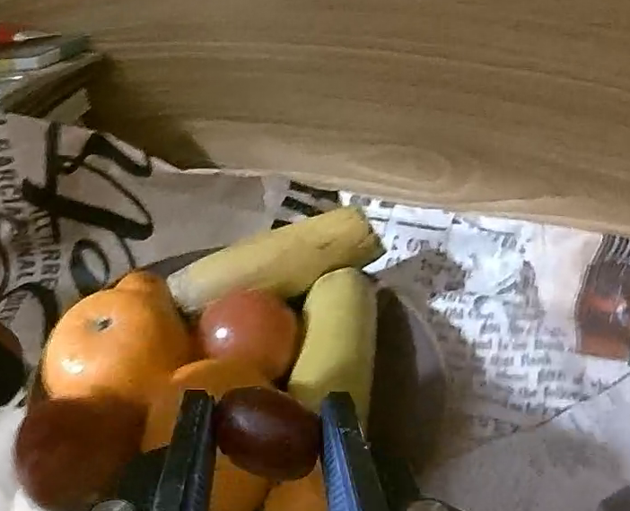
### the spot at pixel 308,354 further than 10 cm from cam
yes

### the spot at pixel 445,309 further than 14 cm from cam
yes

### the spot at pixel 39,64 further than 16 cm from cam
yes

